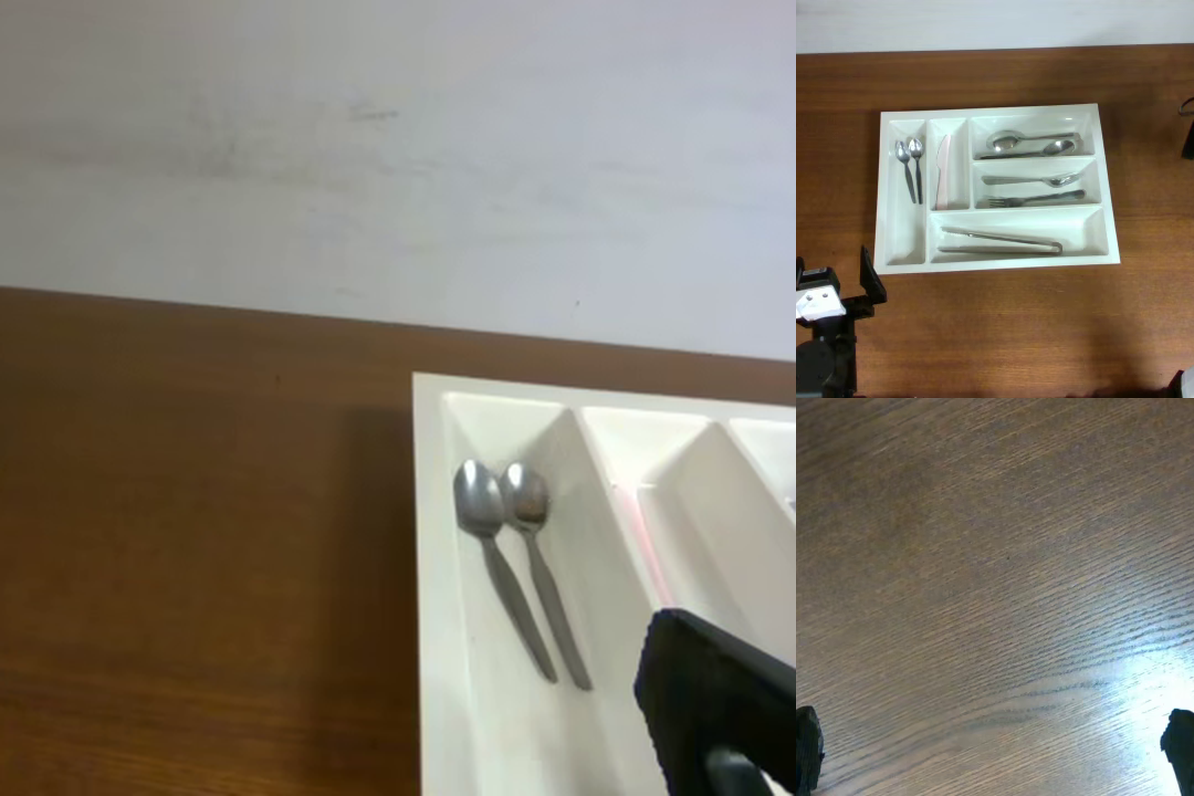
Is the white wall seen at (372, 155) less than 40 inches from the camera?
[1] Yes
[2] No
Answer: [1] Yes
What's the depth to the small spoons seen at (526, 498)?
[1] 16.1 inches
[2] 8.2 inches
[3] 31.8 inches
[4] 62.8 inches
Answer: [1] 16.1 inches
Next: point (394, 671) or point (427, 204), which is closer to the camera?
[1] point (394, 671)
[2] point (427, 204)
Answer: [1] point (394, 671)
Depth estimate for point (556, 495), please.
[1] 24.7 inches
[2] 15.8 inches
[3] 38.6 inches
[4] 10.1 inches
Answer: [2] 15.8 inches
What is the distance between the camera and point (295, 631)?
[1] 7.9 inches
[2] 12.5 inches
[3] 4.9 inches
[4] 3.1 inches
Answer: [2] 12.5 inches
